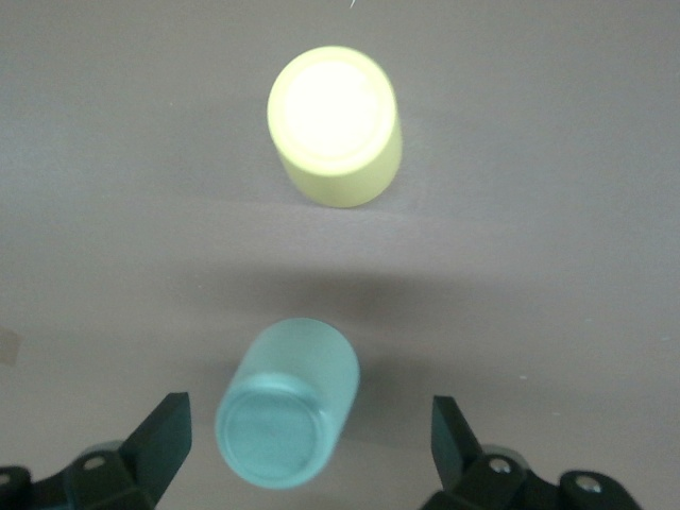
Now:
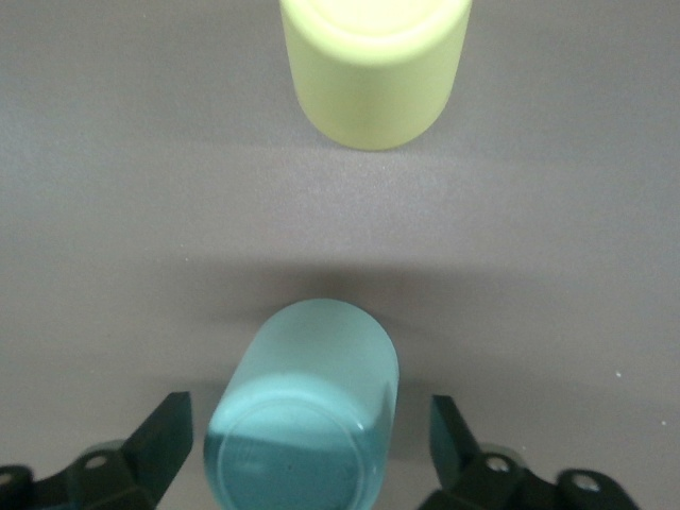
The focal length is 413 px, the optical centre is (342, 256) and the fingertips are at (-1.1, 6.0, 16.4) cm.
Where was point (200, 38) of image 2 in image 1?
[213, 122]
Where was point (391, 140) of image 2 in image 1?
[353, 203]
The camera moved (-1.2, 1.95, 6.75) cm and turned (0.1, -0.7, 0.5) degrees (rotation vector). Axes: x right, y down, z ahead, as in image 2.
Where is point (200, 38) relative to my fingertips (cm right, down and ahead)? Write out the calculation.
Same point in image 1: (213, 122)
Lens distortion: small
Without the rotation = (213, 122) rotated by (-0.1, 0.7, -0.5) degrees = (217, 124)
Shift in y = 124 − 38 = 86 px
Pixels from centre = 124 − 256 = -132 px
Depth = (focal length × move down − pixels from centre × move ahead) ÷ shift = (413 × 1.95 − (-132) × 6.75) ÷ 86 = (805.35 − (-891)) ÷ 86 = 1696.35 ÷ 86 = 19.7 cm
Right of the camera ≈ -6.9 cm
Down from the camera ≈ -10.5 cm
From the fingertips = (right, down, depth) − fingertips = (-6.9, -10.5, 19.7) − (-1.1, 6.0, 16.4) = (-5.8, -16.5, 3.3) cm
Would closing now pinch that exact spot? no
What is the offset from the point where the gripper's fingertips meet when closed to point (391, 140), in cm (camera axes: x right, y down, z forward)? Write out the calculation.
Same point in image 1: (353, 203)
Lens distortion: small
Without the rotation = (353, 203) rotated by (-0.1, 0.7, -0.5) degrees = (358, 204)
Shift in y = 204 − 140 = 64 px
Pixels from centre = 204 − 256 = -52 px
Depth = (focal length × move down − pixels from centre × move ahead) ÷ shift = (413 × 1.95 − (-52) × 6.75) ÷ 64 = (805.35 − (-351)) ÷ 64 = 1156.35 ÷ 64 = 18.1 cm
Right of the camera = (x − centre x) × depth ÷ focal length = (391 − 342) × 18.1 ÷ 413 = 2.1 cm
Down from the camera = (y − centre y) × depth ÷ focal length = (140 − 256) × 18.1 ÷ 413 = -5.1 cm
From the fingertips = (right, down, depth) − fingertips = (2.1, -5.1, 18.1) − (-1.1, 6.0, 16.4) = (3.2, -11.1, 1.7) cm
Would closing now pinch that exact spot? no
